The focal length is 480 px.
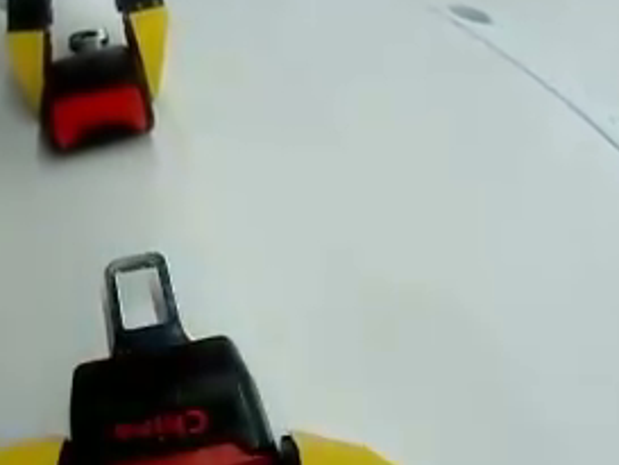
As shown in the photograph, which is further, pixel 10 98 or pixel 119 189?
pixel 10 98

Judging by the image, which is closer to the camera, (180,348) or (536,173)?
(180,348)

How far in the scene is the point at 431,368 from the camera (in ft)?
0.510

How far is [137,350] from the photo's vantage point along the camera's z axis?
0.123 meters

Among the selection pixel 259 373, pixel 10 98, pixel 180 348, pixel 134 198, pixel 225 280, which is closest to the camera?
pixel 180 348

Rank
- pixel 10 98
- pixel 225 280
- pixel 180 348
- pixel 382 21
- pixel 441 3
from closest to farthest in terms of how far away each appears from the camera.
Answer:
1. pixel 180 348
2. pixel 225 280
3. pixel 10 98
4. pixel 382 21
5. pixel 441 3

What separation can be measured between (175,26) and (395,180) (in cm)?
21.4

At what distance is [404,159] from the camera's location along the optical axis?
0.767 ft

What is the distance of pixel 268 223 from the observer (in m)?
0.192

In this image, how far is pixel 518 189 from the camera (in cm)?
23.2

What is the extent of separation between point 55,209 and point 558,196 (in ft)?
0.816

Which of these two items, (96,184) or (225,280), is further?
(96,184)

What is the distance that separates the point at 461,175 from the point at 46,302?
0.641 ft

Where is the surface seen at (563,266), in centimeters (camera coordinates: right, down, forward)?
(11.9, 1.4, 19.8)

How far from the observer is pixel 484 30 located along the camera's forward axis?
1.268 ft

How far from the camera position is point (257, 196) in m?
0.202

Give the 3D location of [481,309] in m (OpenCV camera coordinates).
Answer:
(0.068, 0.028, 0.176)

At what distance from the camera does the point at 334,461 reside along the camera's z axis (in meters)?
0.095

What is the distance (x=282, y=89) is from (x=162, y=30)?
0.076 meters

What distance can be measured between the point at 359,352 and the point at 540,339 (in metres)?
0.076

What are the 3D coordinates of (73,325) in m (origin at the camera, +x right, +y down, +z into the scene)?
(-0.078, 0.032, 0.146)

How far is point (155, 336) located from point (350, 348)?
64 millimetres

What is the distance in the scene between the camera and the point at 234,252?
179mm
